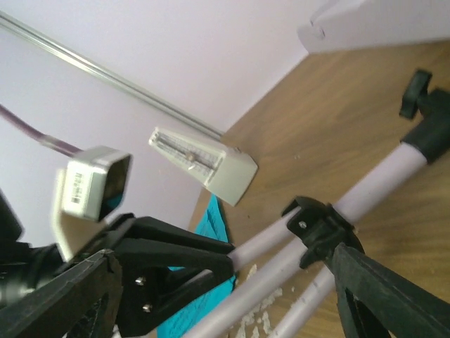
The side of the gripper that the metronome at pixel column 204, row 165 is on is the left.
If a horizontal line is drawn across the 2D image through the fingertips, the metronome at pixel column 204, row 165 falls above it.
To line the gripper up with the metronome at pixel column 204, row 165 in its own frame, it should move 1.6 inches left and 5.9 inches down.
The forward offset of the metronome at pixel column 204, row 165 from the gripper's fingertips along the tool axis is 15.6 inches.
